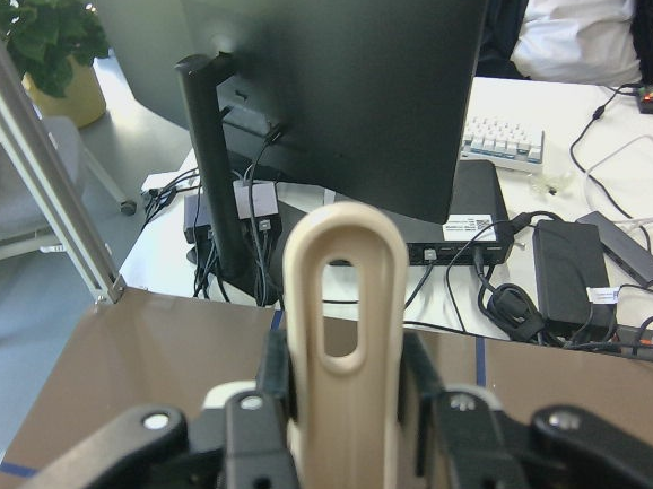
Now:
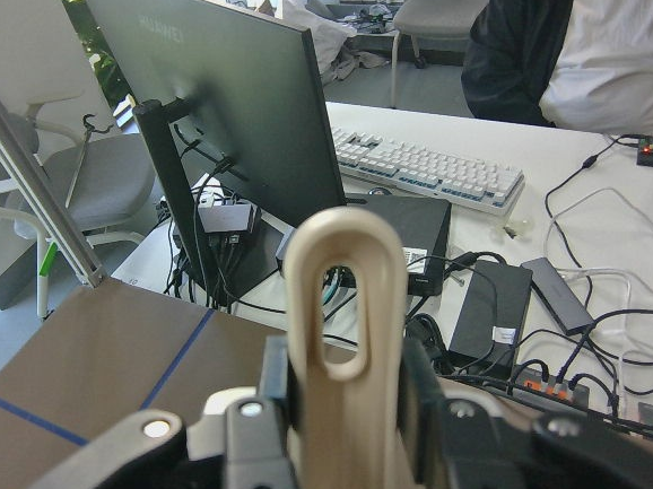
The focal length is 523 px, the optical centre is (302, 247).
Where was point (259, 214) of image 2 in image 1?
[279, 194]
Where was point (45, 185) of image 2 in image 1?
[58, 167]
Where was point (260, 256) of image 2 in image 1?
hidden
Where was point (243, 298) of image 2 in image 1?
hidden
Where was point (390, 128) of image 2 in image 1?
hidden
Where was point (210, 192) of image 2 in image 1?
hidden
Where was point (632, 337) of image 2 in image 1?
out of view
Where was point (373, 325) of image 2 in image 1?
moved
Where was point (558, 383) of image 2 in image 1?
out of view
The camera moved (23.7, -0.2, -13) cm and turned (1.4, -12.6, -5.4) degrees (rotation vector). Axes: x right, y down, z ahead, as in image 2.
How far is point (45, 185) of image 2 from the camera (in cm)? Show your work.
Same point in image 1: (58, 167)
Lens distortion: small
With the camera's turn undone = (58, 167) rotated by (-1.4, 12.6, 5.4) degrees = (195, 169)
Shift in x = 195 - 45 = 150 px
Pixels from centre = 195 - 302 = -107 px
Depth = (focal length × move right - pixels from centre × move ahead) / shift = (523 × 23.7 - (-107) × (-13)) / 150 = (12395.1 - 1391) / 150 = 11004.1 / 150 = 73.4 cm
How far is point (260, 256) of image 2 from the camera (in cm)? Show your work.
Same point in image 1: hidden, so can't triangulate
Depth ≈ 88.9 cm
